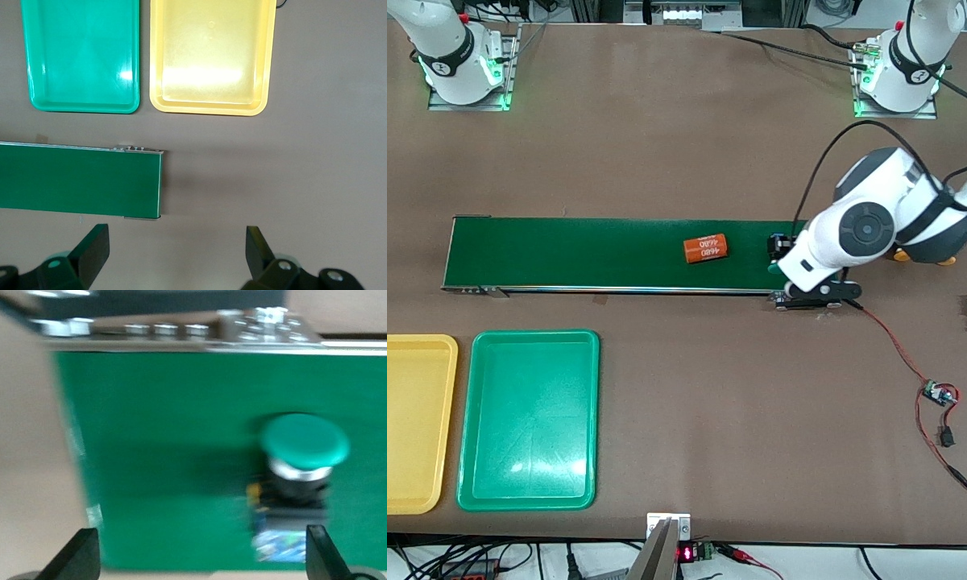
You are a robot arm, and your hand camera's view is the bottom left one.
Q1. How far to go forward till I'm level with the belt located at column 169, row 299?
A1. Around 0.6 inches

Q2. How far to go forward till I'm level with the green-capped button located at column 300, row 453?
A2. Around 0.3 inches

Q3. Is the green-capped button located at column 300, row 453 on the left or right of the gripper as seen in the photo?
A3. Right

